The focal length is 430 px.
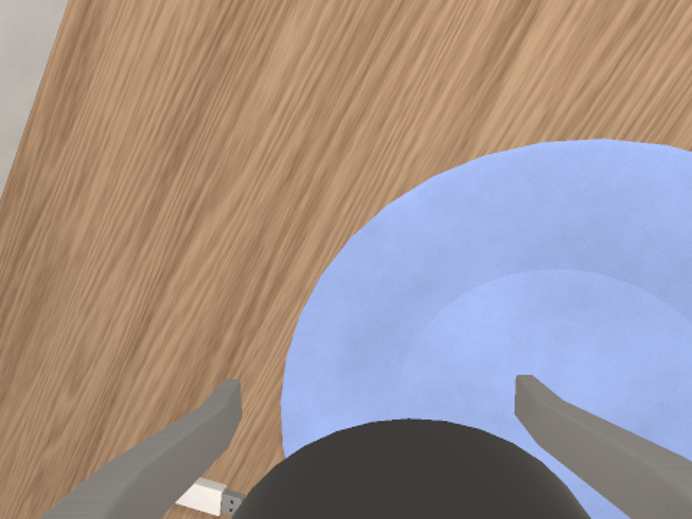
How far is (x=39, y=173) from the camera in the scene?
0.842 feet

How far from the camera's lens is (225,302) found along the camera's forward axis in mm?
240

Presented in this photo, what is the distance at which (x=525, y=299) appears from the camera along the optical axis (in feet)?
0.67

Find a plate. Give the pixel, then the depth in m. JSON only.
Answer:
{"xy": [577, 304], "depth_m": 0.198}

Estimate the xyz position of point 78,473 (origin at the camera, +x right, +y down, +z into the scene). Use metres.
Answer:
(-0.172, 0.138, 0.276)

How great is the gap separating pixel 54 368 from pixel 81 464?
0.212 feet

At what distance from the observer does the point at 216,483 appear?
0.830ft

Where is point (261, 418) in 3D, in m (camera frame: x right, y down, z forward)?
(-0.048, 0.090, 0.244)

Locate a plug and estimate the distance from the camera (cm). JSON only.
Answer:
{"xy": [211, 498], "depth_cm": 24.9}

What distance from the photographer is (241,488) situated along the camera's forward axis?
25.2 centimetres

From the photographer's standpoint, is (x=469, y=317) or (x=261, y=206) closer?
(x=469, y=317)

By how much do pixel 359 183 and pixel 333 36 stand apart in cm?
7.3

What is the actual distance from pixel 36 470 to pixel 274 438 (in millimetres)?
173

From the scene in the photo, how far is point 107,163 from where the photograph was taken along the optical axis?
0.25m

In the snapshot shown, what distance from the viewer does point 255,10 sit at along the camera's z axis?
0.22 meters

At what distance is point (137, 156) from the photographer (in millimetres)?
242

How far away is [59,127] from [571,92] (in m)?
0.27
